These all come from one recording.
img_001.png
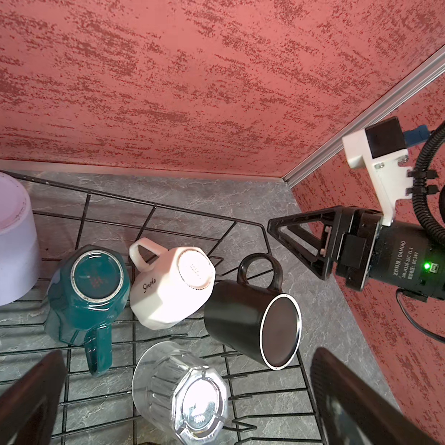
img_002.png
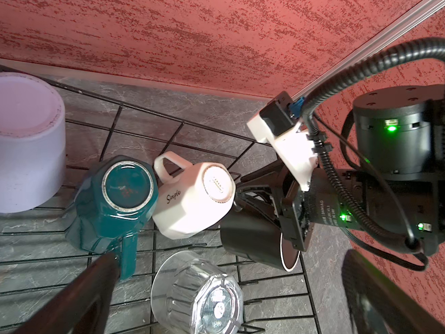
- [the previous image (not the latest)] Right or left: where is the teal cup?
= left
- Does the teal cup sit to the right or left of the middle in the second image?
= left
